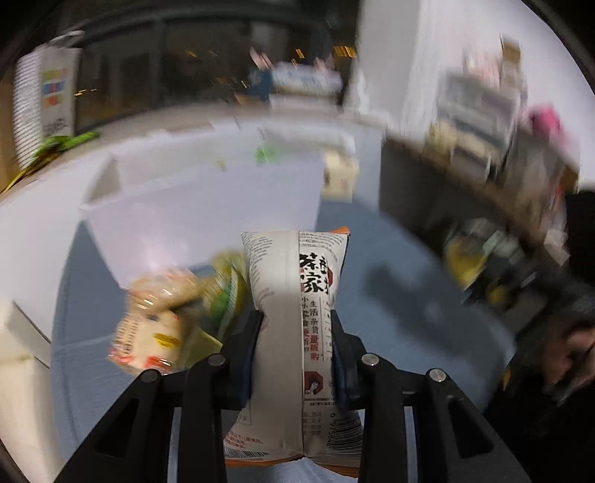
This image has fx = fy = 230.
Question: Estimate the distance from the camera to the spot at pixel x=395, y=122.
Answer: 0.632m

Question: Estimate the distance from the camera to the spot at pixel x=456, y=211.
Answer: 1.018m

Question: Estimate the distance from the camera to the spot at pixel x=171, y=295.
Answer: 0.197m

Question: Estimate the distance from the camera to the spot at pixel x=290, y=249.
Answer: 0.139m

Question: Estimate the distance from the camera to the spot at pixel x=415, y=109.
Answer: 0.587m

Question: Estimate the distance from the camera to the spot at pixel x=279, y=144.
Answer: 0.360m

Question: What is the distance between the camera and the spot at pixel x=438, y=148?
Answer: 0.589m

